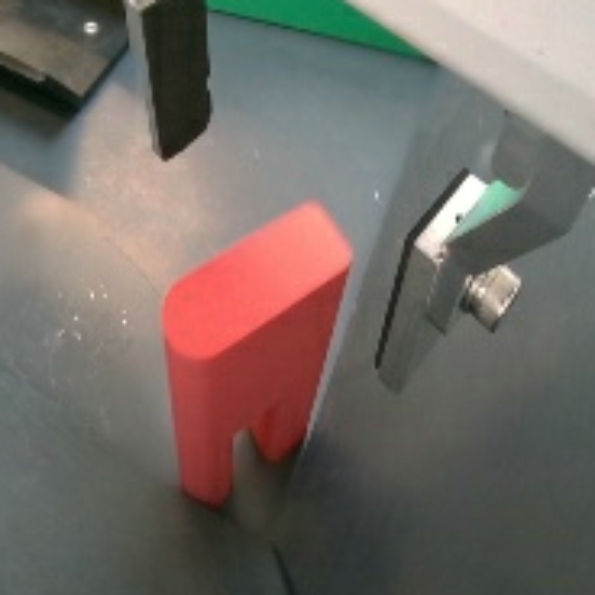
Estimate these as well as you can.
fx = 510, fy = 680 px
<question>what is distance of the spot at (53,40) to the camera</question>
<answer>34.8 centimeters</answer>
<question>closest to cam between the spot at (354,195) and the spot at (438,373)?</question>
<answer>the spot at (438,373)</answer>
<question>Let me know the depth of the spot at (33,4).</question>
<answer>36.3 centimeters</answer>
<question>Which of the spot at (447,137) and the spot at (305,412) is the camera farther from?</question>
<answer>the spot at (447,137)</answer>
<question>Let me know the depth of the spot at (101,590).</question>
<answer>15.2 centimeters</answer>
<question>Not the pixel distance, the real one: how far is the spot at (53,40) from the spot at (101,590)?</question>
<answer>30.6 centimeters</answer>
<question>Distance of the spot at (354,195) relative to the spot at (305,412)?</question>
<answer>13.7 centimeters</answer>
